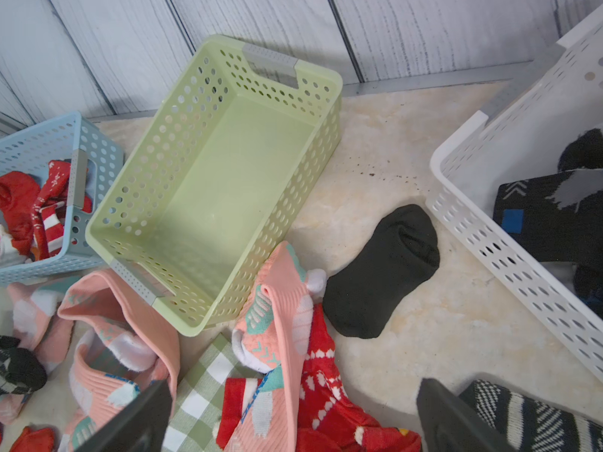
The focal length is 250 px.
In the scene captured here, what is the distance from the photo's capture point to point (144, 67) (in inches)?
15.43

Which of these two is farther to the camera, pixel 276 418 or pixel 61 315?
pixel 61 315

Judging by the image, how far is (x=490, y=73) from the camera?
1.064 ft

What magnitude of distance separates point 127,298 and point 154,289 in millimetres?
46

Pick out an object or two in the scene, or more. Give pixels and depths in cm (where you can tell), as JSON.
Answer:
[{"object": "white basket", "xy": [527, 250]}, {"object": "plain black sock", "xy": [381, 274], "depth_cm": 27.6}, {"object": "empty green basket", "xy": [214, 175], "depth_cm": 37.3}]

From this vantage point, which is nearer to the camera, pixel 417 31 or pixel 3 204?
pixel 417 31

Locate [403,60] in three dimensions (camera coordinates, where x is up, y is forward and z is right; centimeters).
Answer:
(19.8, 34.1, 13.1)

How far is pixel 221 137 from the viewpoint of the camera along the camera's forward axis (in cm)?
38.5

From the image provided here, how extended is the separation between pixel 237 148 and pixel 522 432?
1.399ft

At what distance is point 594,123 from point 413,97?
178 millimetres

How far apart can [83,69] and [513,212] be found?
612 millimetres

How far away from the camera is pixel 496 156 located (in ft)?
0.947

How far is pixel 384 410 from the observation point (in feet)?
0.827

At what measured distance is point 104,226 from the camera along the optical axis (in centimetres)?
31.3

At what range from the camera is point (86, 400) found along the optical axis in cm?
26.9

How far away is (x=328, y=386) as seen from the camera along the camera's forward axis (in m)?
0.255

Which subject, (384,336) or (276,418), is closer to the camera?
(276,418)

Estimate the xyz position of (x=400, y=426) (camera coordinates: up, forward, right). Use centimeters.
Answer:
(-18.6, 24.5, 9.9)
